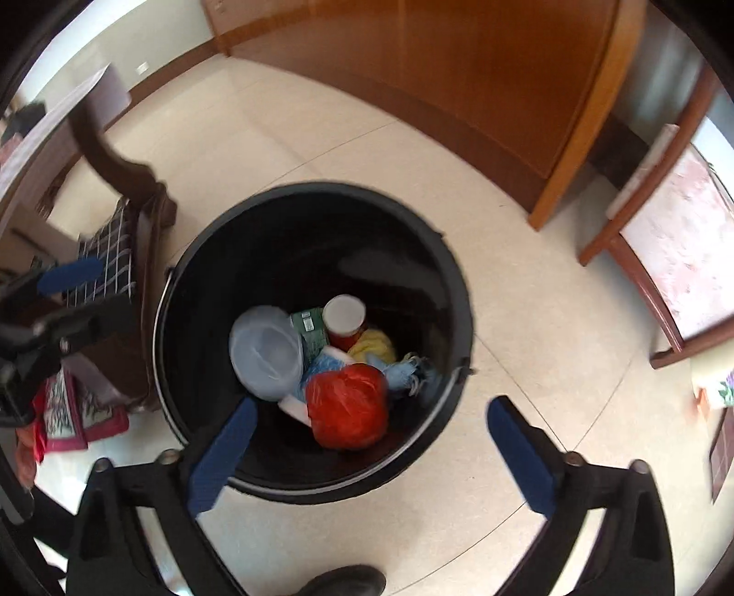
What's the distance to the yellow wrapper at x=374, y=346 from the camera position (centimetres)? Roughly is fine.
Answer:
34 cm.
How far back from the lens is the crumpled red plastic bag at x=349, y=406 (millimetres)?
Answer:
218 mm.
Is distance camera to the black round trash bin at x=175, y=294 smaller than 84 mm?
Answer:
No.
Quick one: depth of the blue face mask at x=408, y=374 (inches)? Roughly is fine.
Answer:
10 in.
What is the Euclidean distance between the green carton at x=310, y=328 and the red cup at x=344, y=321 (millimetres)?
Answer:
43 mm.
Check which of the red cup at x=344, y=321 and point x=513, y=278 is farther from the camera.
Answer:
Point x=513, y=278.
